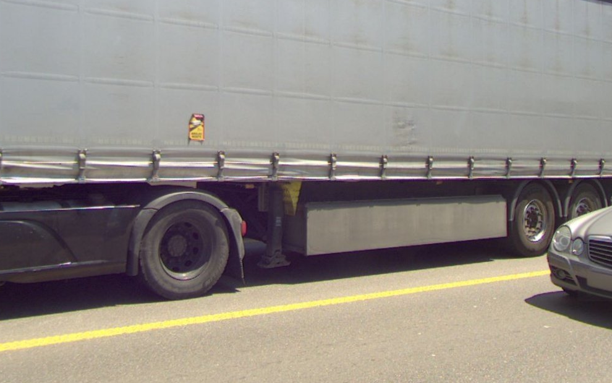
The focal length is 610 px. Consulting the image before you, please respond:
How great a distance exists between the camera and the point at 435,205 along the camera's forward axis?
821 centimetres

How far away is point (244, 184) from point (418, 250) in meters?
2.67

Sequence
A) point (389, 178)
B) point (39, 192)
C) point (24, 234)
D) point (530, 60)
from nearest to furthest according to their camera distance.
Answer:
point (24, 234) → point (39, 192) → point (389, 178) → point (530, 60)

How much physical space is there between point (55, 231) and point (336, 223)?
11.3ft

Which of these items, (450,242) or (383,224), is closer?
(383,224)

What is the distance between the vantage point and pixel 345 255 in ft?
26.9

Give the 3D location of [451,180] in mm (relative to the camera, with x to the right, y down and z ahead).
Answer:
(2090, -160, 9169)

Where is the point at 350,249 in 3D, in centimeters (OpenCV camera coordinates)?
(62, 78, 889)

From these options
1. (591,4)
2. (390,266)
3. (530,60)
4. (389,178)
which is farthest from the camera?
(591,4)

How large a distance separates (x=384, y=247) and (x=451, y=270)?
1.48 m

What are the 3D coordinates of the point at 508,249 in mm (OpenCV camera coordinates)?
(3022, 815, 9708)

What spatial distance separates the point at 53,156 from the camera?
5010 millimetres

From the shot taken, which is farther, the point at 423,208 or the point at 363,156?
the point at 423,208

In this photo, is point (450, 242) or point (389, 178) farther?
point (450, 242)

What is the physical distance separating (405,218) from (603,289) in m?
2.21

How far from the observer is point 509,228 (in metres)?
9.14

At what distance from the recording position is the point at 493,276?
7.52m

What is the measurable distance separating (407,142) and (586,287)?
2.45 meters

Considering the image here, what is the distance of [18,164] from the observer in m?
4.94

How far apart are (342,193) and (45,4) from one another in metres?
4.22

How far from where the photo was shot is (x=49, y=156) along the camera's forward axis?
5.02m

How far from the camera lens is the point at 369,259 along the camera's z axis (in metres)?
8.15

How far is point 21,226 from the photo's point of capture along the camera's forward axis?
16.4ft
